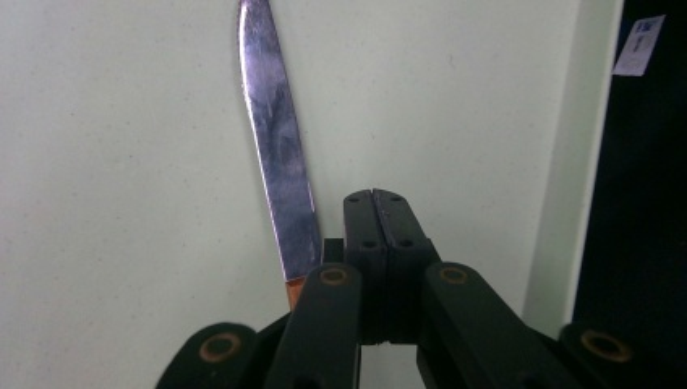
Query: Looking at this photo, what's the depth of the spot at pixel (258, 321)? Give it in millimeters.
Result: 116 mm
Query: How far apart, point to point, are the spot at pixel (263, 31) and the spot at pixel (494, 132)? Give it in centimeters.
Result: 9.6 cm
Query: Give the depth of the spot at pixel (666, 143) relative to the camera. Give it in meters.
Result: 0.155 m
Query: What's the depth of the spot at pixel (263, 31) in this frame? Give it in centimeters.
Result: 12.9 cm
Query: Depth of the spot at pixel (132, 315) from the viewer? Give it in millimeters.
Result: 114 mm
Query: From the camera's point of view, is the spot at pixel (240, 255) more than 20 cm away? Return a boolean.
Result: False
